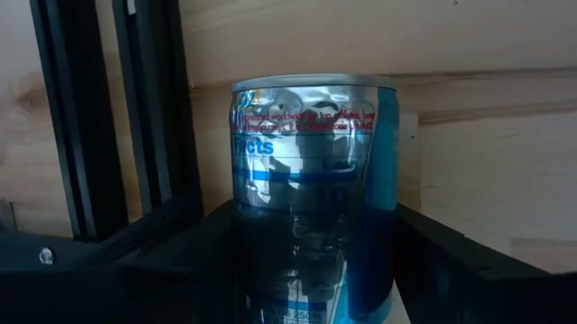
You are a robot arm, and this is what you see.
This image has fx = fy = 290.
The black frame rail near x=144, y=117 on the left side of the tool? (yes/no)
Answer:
yes
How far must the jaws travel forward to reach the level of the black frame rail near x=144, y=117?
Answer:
about 3.0 centimeters
